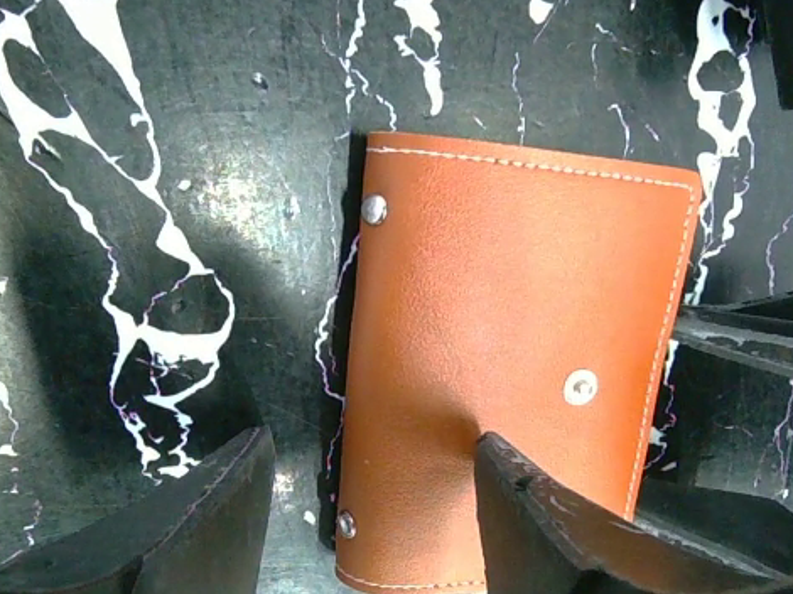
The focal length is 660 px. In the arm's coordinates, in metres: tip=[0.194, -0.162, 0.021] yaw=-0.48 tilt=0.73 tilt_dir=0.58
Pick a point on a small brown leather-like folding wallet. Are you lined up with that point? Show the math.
Small brown leather-like folding wallet: pixel (520, 270)
Spot straight below the gripper: (370, 445)
Offset right in the picture ~ 0.032 m
Offset up in the picture ~ 0.039 m
Picture right, in the arm's axes = (cos(yaw), sin(yaw)) = (cos(-0.48), sin(-0.48)) = (0.887, -0.462)
Picture up, in the arm's axes = (-sin(yaw), cos(yaw)) = (0.462, 0.887)
Move = offset right * picture right + offset up * picture up = 0.032 * (0.887, -0.462) + 0.039 * (0.462, 0.887) = (0.046, 0.020) m
Target = tip + move = (0.194, -0.162) + (0.046, 0.020) = (0.240, -0.142) m
Distance to move = sqrt(0.046**2 + 0.020**2) = 0.050 m
Lined up (within 0.02 m)? 0.050 >= 0.02, so no
